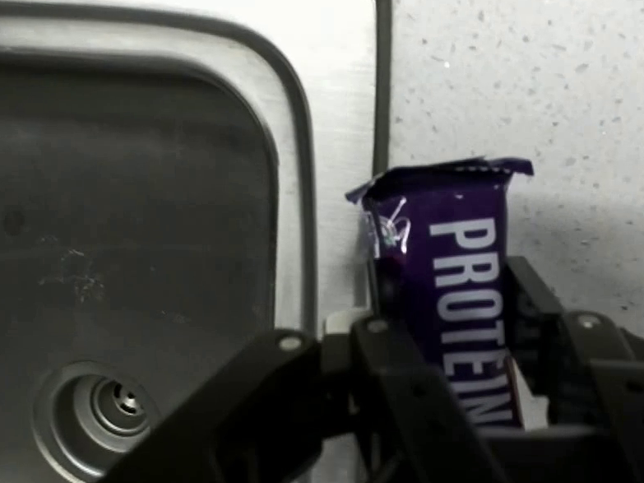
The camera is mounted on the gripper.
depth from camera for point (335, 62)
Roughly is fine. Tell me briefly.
Maybe 249 mm.
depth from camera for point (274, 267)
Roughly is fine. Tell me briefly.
Maybe 286 mm.
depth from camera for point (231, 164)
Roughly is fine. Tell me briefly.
Maybe 405 mm.
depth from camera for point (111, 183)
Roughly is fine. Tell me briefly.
Maybe 428 mm.
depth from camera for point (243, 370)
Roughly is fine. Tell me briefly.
Maybe 114 mm.
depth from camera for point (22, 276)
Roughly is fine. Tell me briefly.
Maybe 464 mm.
